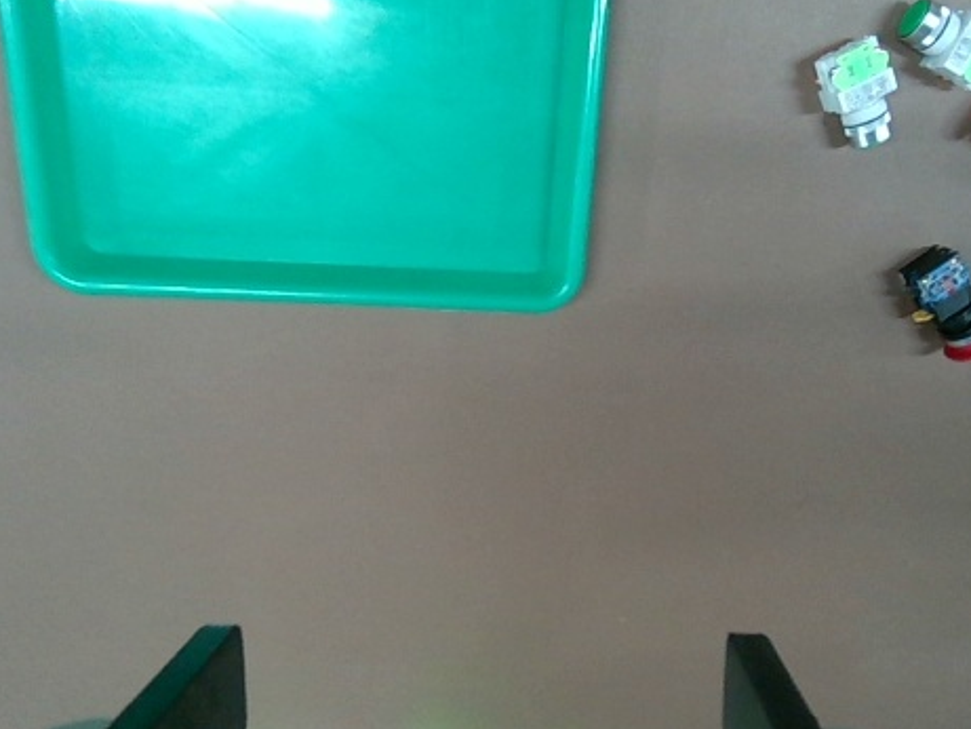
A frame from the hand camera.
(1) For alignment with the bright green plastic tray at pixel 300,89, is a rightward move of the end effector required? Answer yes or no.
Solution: No
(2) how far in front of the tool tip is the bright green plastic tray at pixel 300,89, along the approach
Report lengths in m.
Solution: 0.347
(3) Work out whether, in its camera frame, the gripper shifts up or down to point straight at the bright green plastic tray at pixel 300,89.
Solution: up
